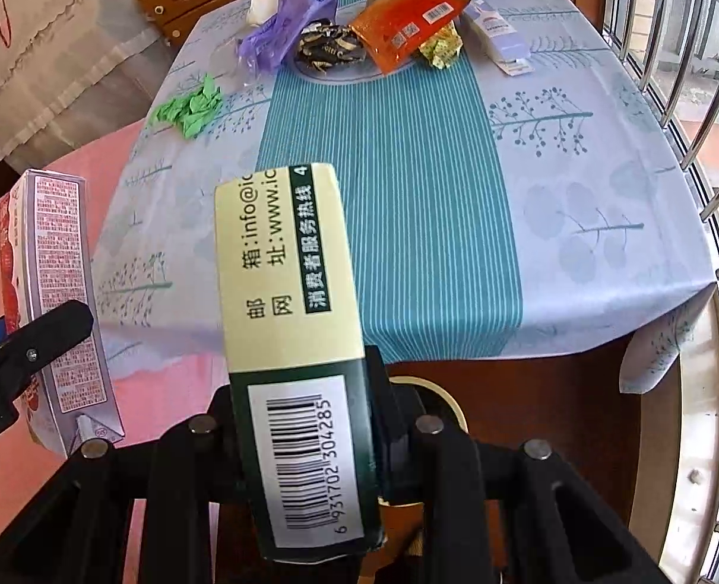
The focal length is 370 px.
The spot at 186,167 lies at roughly 378 millimeters from the camera.
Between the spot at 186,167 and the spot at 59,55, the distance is 1375 millimeters.
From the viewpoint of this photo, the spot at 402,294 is 259 millimeters away.
